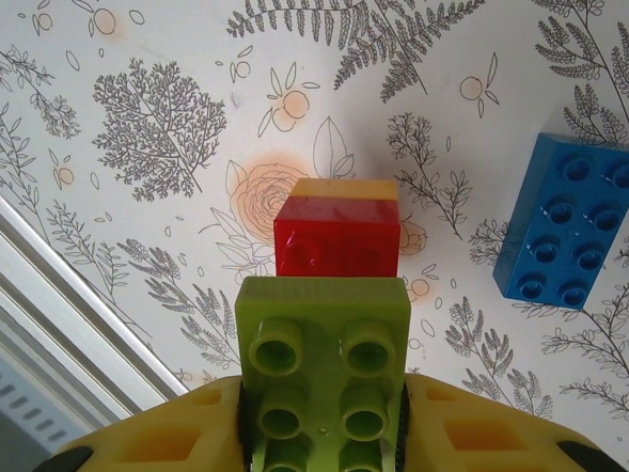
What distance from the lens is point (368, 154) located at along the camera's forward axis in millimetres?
170

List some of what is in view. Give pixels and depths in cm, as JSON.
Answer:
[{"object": "red brick", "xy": [335, 235], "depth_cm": 10.4}, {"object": "blue oblong brick", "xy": [568, 218], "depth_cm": 14.8}, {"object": "lime-green oblong lego brick", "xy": [325, 335], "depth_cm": 7.6}]

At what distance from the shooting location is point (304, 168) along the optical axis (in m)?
0.18

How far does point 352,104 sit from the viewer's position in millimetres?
163

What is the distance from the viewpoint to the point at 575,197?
0.482 feet

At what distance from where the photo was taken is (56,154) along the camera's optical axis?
19.0 centimetres

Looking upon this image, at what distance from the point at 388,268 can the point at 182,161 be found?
11.7 centimetres

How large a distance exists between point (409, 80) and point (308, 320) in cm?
11.6

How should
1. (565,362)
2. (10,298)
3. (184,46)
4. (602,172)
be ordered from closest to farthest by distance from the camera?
1. (602,172)
2. (184,46)
3. (565,362)
4. (10,298)

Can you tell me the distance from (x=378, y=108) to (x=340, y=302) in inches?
4.31

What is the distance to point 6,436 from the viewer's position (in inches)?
11.13

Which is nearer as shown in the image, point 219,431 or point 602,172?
point 219,431

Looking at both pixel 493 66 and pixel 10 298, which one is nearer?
pixel 493 66

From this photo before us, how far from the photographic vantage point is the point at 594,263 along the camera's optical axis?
6.05 inches

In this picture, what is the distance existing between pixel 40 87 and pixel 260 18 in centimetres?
10.2

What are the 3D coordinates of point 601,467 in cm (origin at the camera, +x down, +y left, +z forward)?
(3.2, -3.9, 5.6)

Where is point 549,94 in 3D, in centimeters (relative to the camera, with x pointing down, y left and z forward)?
(-5.2, -8.7, 15.2)

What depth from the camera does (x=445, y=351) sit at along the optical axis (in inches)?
8.03
